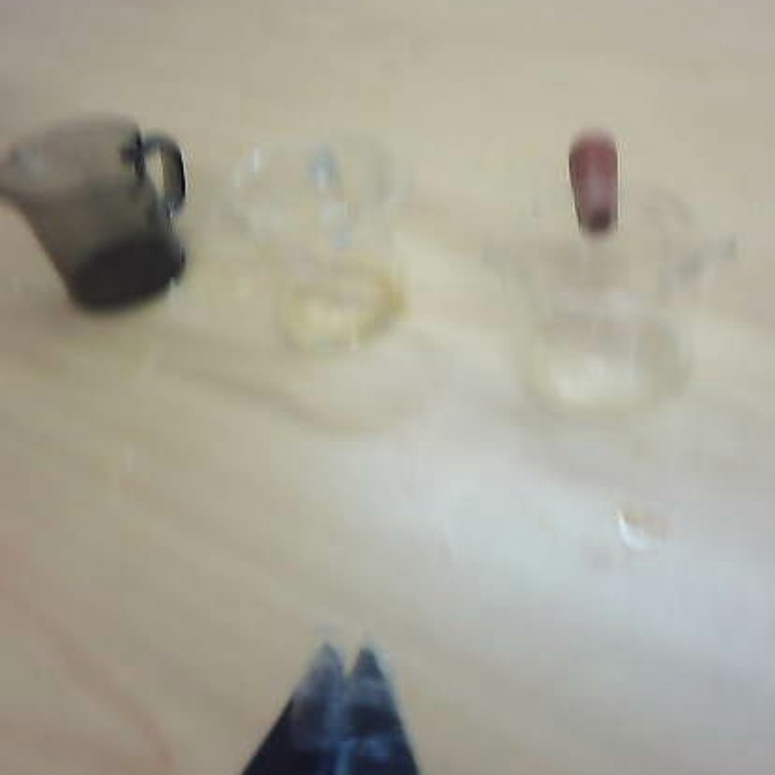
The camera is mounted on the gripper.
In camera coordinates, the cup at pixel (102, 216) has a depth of 325mm.
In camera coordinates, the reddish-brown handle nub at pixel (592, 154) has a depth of 317mm.
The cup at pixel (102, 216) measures 73mm across.
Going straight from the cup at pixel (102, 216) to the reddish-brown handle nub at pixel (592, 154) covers 187mm.
